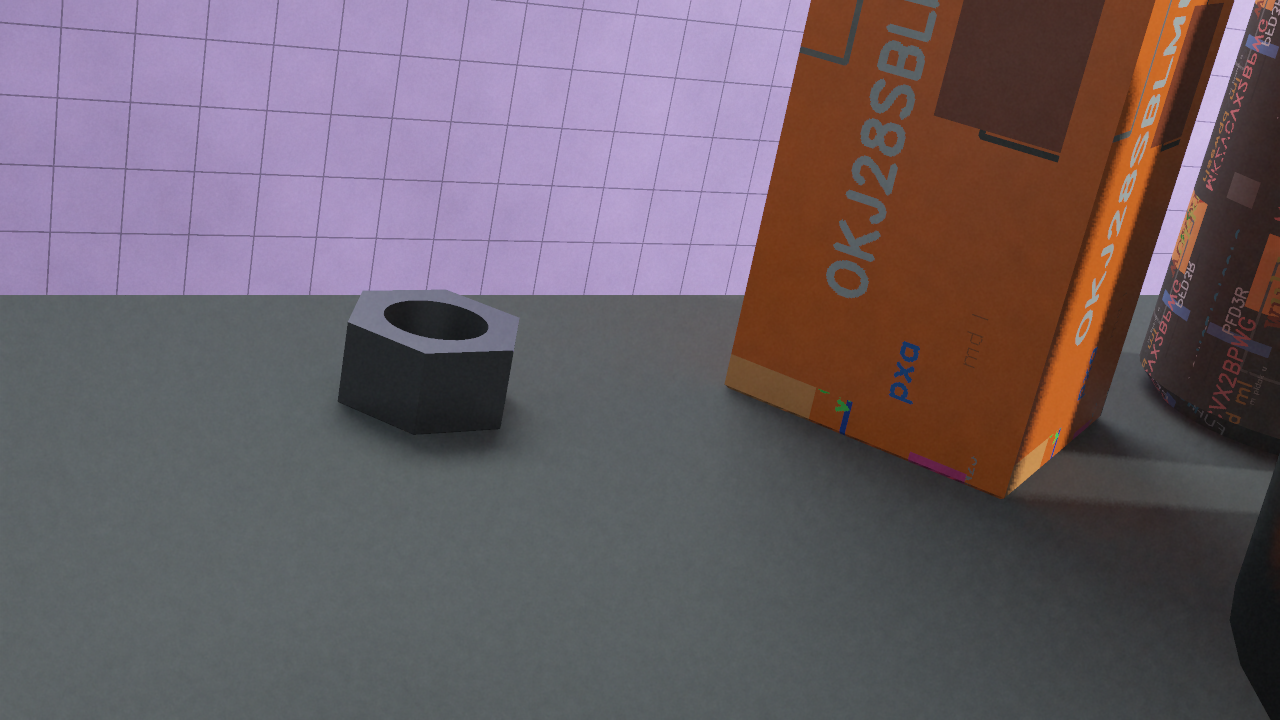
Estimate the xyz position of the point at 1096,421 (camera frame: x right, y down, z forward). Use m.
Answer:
(0.110, 0.015, 0.375)

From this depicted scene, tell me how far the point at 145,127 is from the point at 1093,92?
0.462 metres

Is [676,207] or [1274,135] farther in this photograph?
[676,207]

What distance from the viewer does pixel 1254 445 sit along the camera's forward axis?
37.8 cm

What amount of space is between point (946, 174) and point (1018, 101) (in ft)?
0.067

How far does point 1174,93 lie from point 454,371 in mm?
159

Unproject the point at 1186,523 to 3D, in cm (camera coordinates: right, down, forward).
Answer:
(11.5, 3.4, 32.7)

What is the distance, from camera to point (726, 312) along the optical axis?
39.9 centimetres

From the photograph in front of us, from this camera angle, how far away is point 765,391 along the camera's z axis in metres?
0.344

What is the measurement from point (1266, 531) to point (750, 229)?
0.555 meters

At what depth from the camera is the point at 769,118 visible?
797 millimetres

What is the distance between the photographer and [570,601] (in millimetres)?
250

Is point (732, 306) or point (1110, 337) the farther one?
point (732, 306)

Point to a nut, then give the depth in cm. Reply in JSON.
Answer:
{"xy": [427, 368], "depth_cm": 29.2}

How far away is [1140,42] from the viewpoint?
0.286 meters

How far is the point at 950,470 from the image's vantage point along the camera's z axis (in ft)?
1.064

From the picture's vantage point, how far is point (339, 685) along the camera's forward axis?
0.217m

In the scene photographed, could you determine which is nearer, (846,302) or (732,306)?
(846,302)
